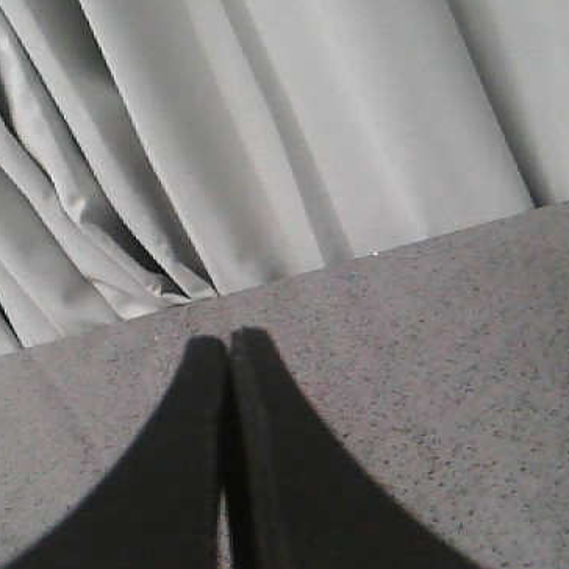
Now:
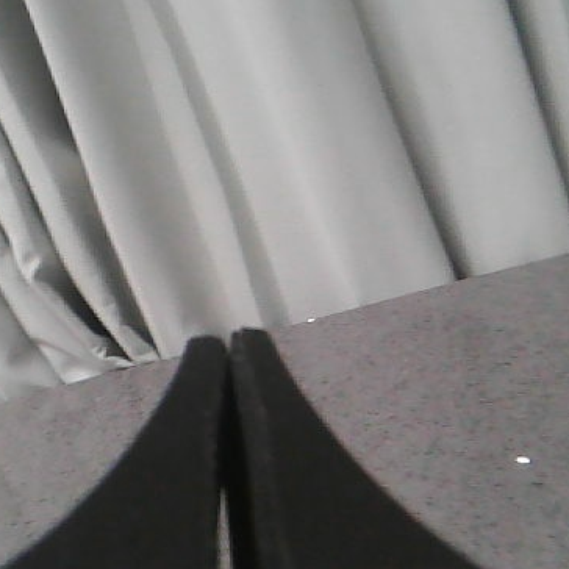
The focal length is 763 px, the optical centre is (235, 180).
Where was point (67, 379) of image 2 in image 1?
[125, 315]
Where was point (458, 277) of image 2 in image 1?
[537, 204]
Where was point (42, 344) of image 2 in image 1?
[97, 282]
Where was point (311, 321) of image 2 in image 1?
[376, 254]
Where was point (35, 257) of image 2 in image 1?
[80, 198]
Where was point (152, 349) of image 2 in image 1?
[209, 285]
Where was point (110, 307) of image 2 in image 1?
[161, 246]
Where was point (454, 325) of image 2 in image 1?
[535, 260]
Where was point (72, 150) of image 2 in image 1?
[109, 85]
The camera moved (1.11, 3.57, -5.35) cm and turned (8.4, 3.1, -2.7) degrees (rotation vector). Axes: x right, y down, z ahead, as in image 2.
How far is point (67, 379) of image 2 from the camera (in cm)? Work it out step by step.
Match in image 1: (125, 315)
Lens distortion: small
With the camera's turn undone = (125, 315) rotated by (-8.4, -3.1, 2.7) degrees = (68, 430)
Disparity in y = 430 - 379 = 51 px
Pixels from centre = 430 - 180 = 250 px
Depth = (focal length * move down - pixels from centre * move ahead) / disparity = (763 * 3.57 - 250 * (-5.35)) / 51 = (2723.91 - (-1337.5)) / 51 = 4061.41 / 51 = 79.6 cm
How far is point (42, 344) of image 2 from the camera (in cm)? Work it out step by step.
Match in image 1: (97, 282)
Lens distortion: small
With the camera's turn undone = (97, 282) rotated by (-8.4, -3.1, 2.7) degrees = (41, 393)
Disparity in y = 393 - 344 = 49 px
Pixels from centre = 393 - 180 = 213 px
Depth = (focal length * move down - pixels from centre * move ahead) / disparity = (763 * 3.57 - 213 * (-5.35)) / 49 = (2723.91 - (-1139.55)) / 49 = 3863.46 / 49 = 78.8 cm
